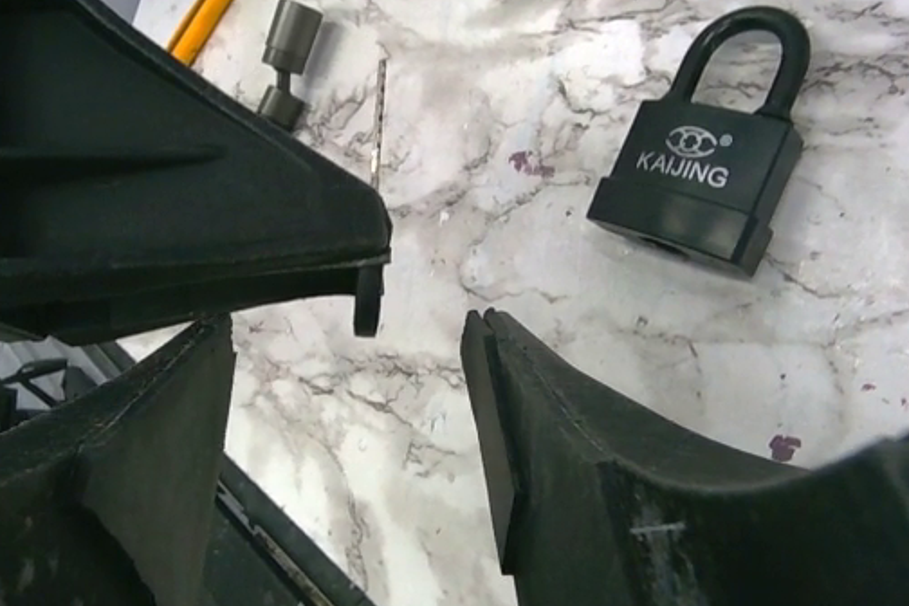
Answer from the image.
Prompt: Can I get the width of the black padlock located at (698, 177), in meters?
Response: 0.051 m

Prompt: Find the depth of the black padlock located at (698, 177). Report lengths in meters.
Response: 0.226 m

